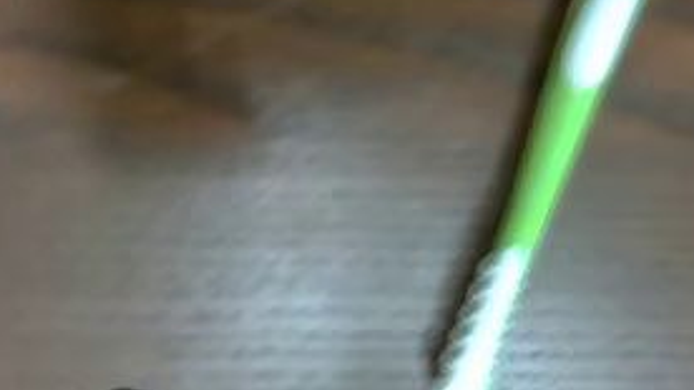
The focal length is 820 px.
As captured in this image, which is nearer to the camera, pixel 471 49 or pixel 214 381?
pixel 471 49

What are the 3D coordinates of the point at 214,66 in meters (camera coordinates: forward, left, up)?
(0.144, 0.022, 0.022)

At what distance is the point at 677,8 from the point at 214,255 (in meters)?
0.094

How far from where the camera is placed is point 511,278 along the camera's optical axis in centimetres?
14.6

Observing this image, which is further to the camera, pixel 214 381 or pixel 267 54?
pixel 214 381

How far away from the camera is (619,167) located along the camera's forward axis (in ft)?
0.480

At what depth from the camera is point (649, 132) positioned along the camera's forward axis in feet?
0.472

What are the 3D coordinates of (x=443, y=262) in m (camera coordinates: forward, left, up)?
(0.154, -0.019, -0.013)

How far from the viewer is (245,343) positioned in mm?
162

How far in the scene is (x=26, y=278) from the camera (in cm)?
15.9

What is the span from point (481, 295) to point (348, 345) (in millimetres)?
29

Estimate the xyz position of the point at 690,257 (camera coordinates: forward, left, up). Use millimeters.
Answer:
(152, -67, -13)

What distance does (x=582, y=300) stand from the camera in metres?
0.156

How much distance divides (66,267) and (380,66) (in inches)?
2.63

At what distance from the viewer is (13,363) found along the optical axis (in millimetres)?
165

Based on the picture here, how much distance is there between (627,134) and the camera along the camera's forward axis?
0.473 ft

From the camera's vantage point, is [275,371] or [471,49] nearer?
[471,49]

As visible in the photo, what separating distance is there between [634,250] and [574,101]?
3.6cm

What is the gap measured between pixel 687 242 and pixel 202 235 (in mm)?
91

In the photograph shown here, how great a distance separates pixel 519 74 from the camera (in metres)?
0.142

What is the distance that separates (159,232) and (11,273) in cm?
2.7
